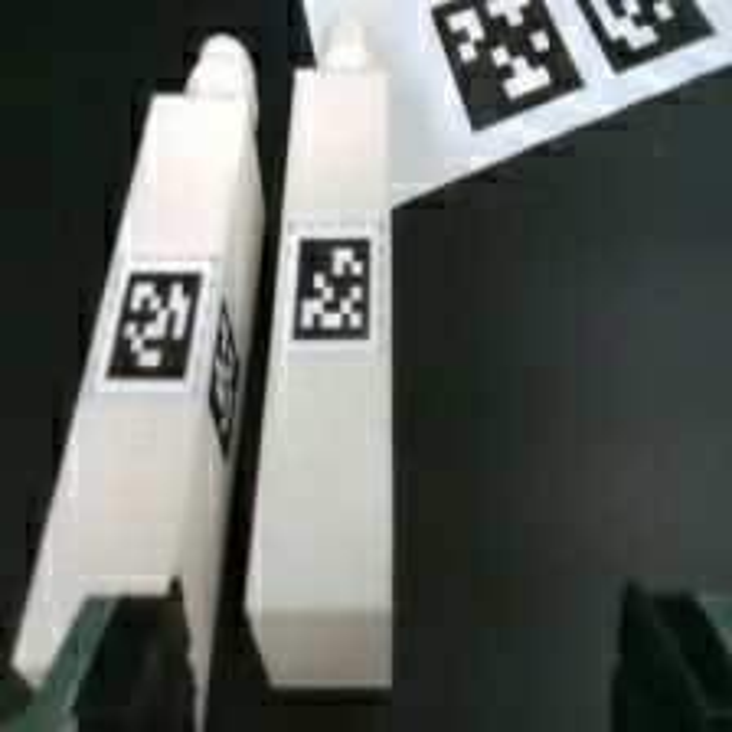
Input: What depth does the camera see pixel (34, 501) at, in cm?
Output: It's about 15.2cm away.
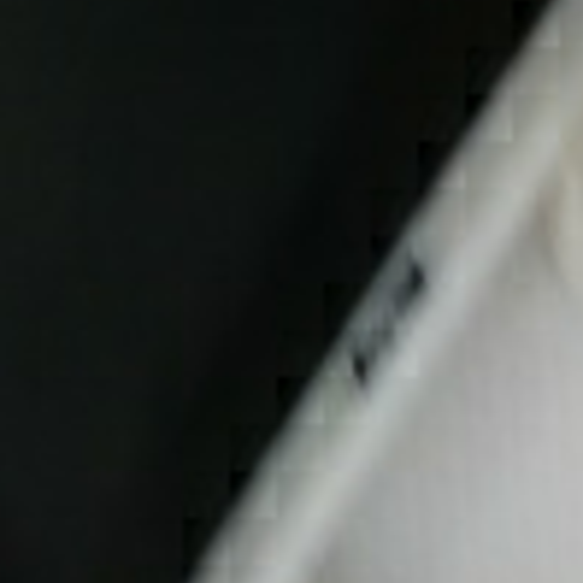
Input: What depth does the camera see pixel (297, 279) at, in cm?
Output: It's about 23.1cm away.
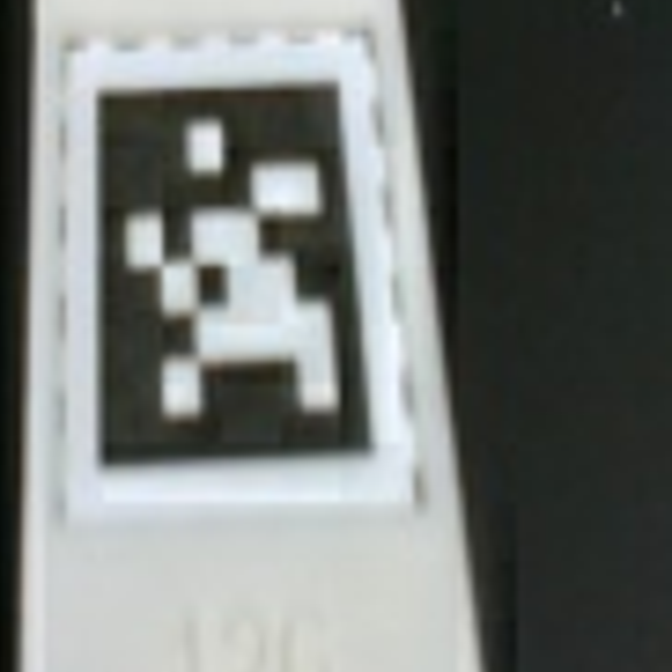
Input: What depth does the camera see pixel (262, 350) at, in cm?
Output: It's about 7.4cm away.
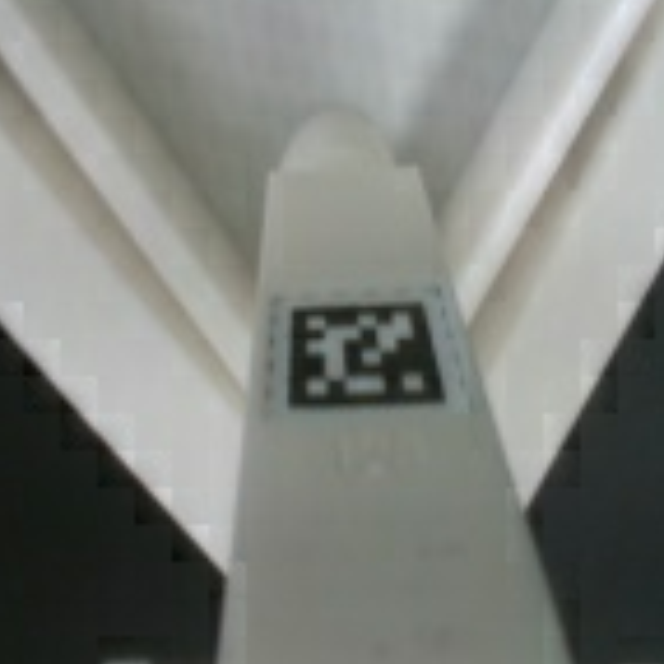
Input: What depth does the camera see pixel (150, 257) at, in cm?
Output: It's about 15.6cm away.
